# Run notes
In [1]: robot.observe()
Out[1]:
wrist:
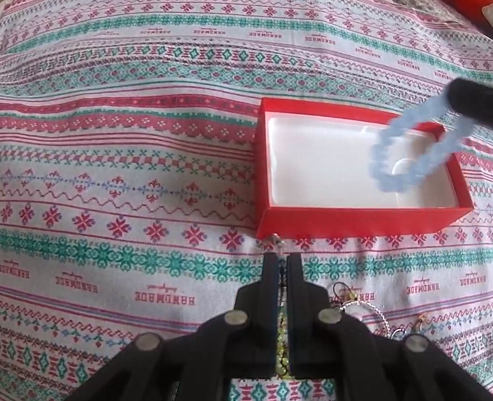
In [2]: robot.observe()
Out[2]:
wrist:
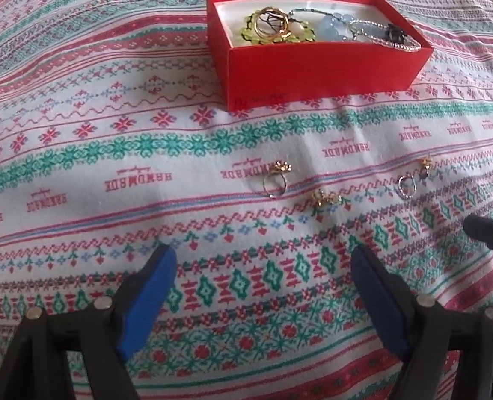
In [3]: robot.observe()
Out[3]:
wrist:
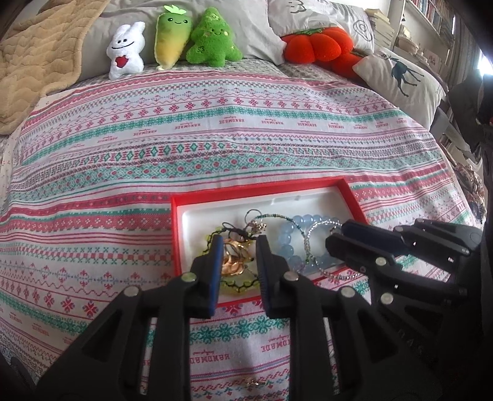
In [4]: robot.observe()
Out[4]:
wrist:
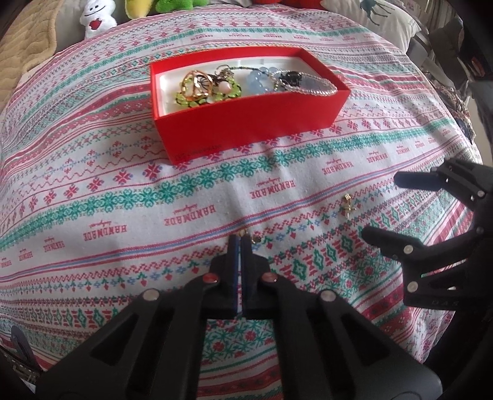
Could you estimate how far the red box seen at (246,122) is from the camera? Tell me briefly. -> The red box seen at (246,122) sits about 14.6 cm away.
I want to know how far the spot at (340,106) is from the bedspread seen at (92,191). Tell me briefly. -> They're about 25.3 cm apart.
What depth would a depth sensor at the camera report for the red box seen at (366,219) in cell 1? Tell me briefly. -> The depth is 18.9 cm.
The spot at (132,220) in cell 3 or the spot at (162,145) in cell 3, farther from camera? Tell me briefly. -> I'd go with the spot at (162,145) in cell 3.
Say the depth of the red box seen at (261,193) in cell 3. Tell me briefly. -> That's 17.6 cm.
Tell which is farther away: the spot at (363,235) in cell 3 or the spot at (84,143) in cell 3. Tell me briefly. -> I think the spot at (84,143) in cell 3.
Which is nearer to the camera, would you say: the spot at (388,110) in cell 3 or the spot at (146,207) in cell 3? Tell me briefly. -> The spot at (146,207) in cell 3 is in front.
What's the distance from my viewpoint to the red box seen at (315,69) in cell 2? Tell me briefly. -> Approximately 16.2 cm.
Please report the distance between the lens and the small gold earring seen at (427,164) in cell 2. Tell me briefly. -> 17.2 cm.
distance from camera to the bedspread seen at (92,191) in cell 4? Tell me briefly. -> 13.0 cm, roughly.
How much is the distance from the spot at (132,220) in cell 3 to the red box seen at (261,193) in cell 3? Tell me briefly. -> Roughly 14.1 cm.
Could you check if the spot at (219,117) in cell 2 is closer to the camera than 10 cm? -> no
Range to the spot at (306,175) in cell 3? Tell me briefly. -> The spot at (306,175) in cell 3 sits about 23.9 cm away.
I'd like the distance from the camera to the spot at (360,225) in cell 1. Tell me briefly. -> Looks like 19.7 cm.
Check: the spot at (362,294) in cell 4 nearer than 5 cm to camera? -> no
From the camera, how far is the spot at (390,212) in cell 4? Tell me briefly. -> Somewhere near 14.7 cm.
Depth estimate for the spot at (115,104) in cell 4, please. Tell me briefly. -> 17.5 cm, roughly.
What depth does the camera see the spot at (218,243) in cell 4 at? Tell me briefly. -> It's 13.4 cm away.
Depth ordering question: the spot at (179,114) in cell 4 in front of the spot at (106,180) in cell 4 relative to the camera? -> yes
